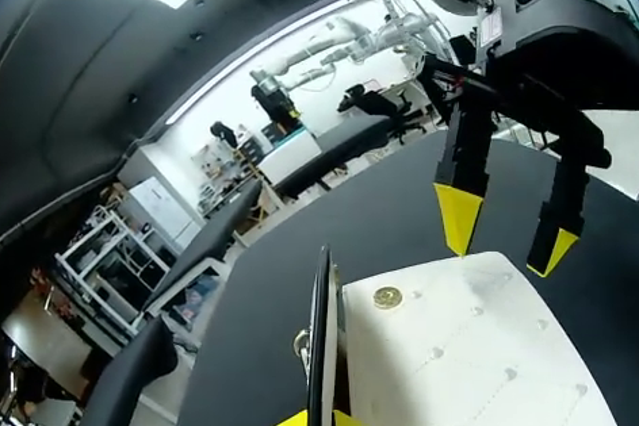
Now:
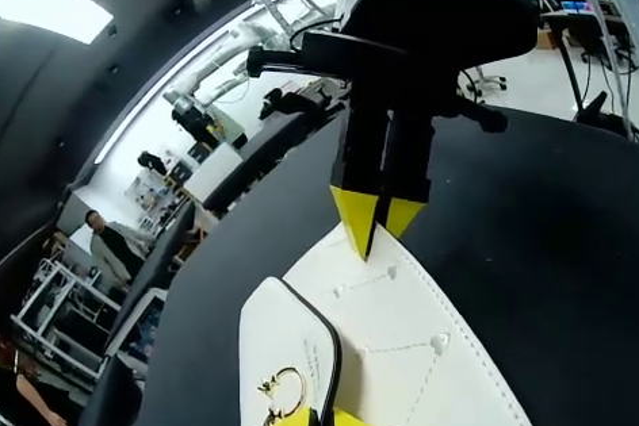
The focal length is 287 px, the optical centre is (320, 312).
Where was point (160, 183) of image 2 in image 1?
[229, 155]
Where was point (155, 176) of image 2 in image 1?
[224, 147]
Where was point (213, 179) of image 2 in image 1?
[288, 163]
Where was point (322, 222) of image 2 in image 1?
[415, 246]
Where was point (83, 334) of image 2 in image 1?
[125, 286]
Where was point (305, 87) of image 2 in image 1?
[387, 88]
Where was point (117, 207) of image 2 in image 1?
[181, 170]
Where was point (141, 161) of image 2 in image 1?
[213, 130]
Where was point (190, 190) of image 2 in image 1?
[262, 169]
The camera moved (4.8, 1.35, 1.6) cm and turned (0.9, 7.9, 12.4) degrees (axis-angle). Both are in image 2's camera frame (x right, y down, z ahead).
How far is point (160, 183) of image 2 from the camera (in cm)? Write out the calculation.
Same point in image 1: (229, 155)
Lens distortion: too large to triangulate
Depth ≈ 439.2 cm
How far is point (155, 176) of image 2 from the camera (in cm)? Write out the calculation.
Same point in image 1: (224, 147)
Lens distortion: too large to triangulate
Depth ≈ 431.1 cm
